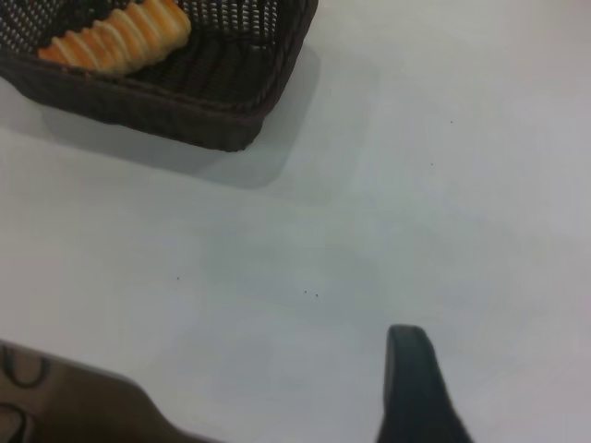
The distance from the camera to pixel <458, 235> is 49.6 centimetres.
The distance from the camera to pixel <100, 220> is 49.9 centimetres.
The distance from the camera to pixel <424, 230> is 49.9 centimetres.
The distance from the camera to pixel <217, 374> is 43.2 centimetres.
